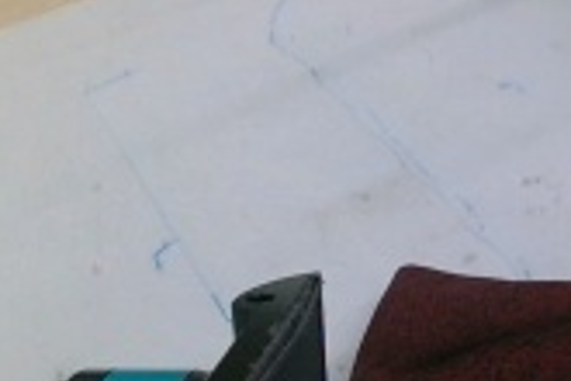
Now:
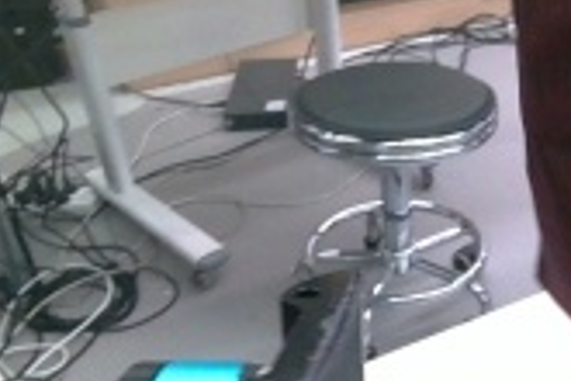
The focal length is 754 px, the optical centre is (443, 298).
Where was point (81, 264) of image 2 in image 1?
hidden
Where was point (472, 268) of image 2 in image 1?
out of view
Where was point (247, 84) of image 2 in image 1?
out of view
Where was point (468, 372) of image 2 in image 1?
out of view
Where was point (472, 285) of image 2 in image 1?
out of view
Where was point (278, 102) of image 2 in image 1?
out of view
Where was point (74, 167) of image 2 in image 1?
out of view
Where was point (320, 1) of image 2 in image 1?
out of view
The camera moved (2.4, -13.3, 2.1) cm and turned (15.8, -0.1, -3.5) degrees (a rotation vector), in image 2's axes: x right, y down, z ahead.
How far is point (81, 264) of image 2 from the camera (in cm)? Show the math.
In image 1: hidden, so can't triangulate
Depth ≈ 149.6 cm
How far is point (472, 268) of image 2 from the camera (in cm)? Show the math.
In image 1: out of view, so can't triangulate
Depth ≈ 146.9 cm
